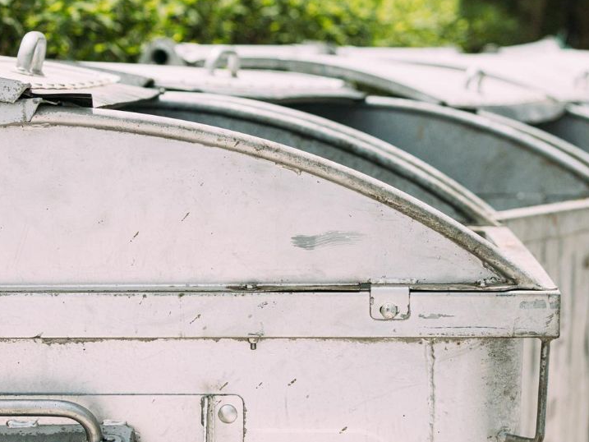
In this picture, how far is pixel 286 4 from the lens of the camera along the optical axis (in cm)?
1294

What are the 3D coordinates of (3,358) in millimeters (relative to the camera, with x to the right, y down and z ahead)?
(-479, 227, 4810)

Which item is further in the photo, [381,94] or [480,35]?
[480,35]

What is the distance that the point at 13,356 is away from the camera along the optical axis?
4809 millimetres

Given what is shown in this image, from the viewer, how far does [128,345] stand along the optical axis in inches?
190

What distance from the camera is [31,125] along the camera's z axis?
4838 mm

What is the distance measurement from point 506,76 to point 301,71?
5.35ft

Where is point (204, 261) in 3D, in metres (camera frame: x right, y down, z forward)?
(-0.15, 0.07, 4.85)

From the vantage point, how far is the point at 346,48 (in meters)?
10.5

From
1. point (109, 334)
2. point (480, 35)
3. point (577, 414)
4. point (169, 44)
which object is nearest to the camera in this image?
point (109, 334)

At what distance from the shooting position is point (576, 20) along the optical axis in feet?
79.9

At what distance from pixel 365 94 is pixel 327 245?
3438 millimetres

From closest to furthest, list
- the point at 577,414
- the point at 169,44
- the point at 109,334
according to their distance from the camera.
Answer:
the point at 109,334 → the point at 577,414 → the point at 169,44

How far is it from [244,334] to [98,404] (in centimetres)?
27

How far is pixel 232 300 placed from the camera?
4.80 meters

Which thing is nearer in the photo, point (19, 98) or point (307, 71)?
point (19, 98)

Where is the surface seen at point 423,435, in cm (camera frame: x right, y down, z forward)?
(22, 36, 492)

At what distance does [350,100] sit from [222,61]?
41 centimetres

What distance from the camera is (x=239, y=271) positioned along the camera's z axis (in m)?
4.85

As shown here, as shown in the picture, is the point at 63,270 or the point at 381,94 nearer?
the point at 63,270

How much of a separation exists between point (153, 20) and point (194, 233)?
5.56 m

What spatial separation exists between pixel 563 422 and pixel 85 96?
2120 mm

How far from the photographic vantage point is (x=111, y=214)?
4.85 meters
